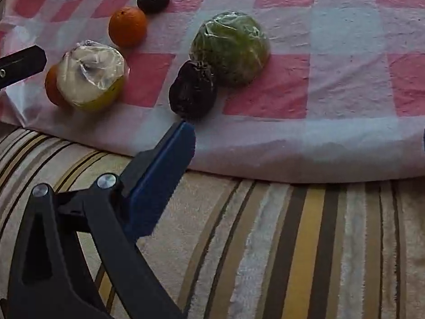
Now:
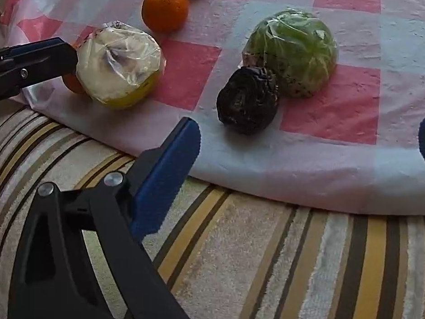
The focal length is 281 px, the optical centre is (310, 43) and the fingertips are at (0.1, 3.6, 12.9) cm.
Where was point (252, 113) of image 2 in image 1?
[194, 99]
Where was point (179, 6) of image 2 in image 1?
[138, 22]
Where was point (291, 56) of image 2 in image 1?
[224, 49]
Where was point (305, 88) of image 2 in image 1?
[242, 76]
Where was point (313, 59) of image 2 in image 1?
[244, 50]
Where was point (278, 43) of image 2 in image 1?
[213, 40]
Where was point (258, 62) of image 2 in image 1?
[199, 58]
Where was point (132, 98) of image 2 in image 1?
[103, 101]
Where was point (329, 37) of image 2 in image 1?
[259, 30]
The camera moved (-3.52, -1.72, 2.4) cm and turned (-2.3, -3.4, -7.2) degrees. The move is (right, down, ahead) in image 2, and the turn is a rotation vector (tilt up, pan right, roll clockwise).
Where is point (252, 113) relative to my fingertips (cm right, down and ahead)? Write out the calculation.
Same point in image 1: (194, 99)
Lens distortion: too large to triangulate
Depth ~ 14.0 cm
Right of the camera ~ -3.0 cm
Down from the camera ~ 3.6 cm
Offset = (right, down, depth) - fingertips = (-3.0, 3.6, 14.0) - (0.1, 3.6, 12.9) = (-3.1, 0.0, 1.1) cm
Would the fingertips close on that exact spot? maybe
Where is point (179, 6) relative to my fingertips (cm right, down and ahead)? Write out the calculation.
Same point in image 1: (138, 22)
Lens distortion: too large to triangulate
Depth ~ 20.1 cm
Right of the camera ~ -10.2 cm
Down from the camera ~ -2.9 cm
Offset = (right, down, depth) - fingertips = (-10.2, -2.9, 20.1) - (0.1, 3.6, 12.9) = (-10.3, -6.5, 7.2) cm
Would the fingertips close on that exact spot? no
